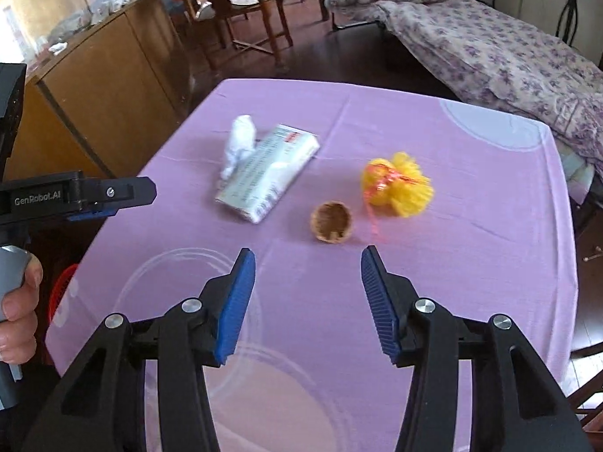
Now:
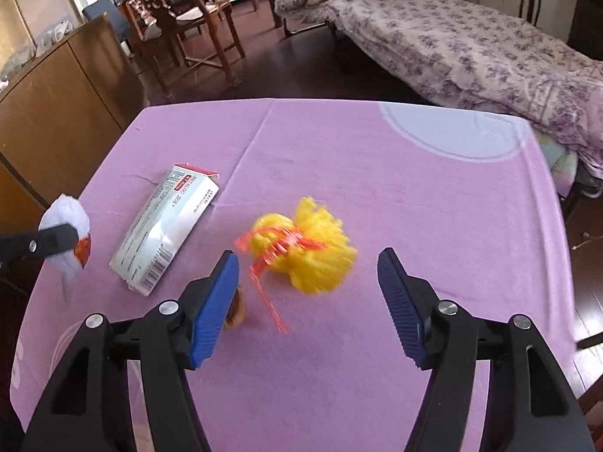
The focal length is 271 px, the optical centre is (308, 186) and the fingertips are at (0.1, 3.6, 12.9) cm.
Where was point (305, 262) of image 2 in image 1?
[403, 191]
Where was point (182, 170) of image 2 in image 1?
[288, 128]
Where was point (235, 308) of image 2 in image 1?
[345, 225]
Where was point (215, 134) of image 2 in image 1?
[306, 106]
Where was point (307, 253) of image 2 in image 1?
[405, 185]
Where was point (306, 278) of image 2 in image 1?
[403, 203]
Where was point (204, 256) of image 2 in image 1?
[311, 194]
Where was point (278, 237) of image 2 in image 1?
[389, 171]
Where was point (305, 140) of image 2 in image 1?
[384, 118]
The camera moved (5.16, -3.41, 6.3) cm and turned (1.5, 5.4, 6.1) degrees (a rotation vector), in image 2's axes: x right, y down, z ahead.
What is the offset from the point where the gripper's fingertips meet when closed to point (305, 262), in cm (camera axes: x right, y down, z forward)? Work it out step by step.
In image 1: (403, 191)
Lens distortion: small
Corrected for the turn = (403, 191) rotated by (-1.5, -5.4, -6.1) degrees = (376, 189)
Parallax in y = 189 - 262 = -73 px
Pixels from centre = 189 - 186 = 3 px
Depth = (focal length * move down - pixels from centre * move ahead) / parallax = (271 * (-3.41) - 3 * 6.3) / (-73) = (-924.11 - 18.9) / (-73) = -943.01 / (-73) = 12.9 cm
Right of the camera = (x - centre x) * depth / focal length = (305 - 308) * 12.9 / 271 = -0.1 cm
Down from the camera = (y - centre y) * depth / focal length = (262 - 186) * 12.9 / 271 = 3.6 cm
From the fingertips = (right, down, depth) - fingertips = (-0.1, 3.6, 12.9) - (0.1, 3.6, 12.9) = (-0.2, 0.0, 0.0) cm
Would closing now pinch that exact spot? yes
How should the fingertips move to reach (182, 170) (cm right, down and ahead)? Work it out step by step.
In image 1: (288, 128)
Lens distortion: too large to triangulate
Estimated depth ≈ 20.1 cm
Right of the camera ≈ -10.2 cm
Down from the camera ≈ -1.3 cm
From the fingertips = (right, down, depth) - fingertips = (-10.2, -1.3, 20.1) - (0.1, 3.6, 12.9) = (-10.3, -4.9, 7.2) cm
Would closing now pinch that exact spot? no
